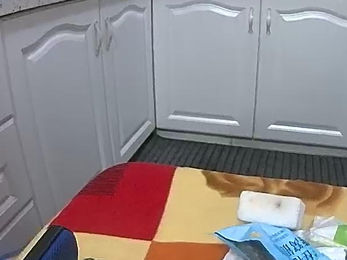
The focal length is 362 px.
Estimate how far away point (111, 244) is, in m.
0.36
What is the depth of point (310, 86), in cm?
146.9
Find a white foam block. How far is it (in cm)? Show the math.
Position in the image: (269, 208)
Endpoints: (238, 204), (304, 215)
Apparent span = sqrt((304 - 238)^2 + (215 - 204)^2) = 67 px
True span: about 6.1 cm
Depth = focal length * true span / apparent span = 362 * 6.1 / 67 = 33.0 cm
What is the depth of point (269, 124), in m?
1.58
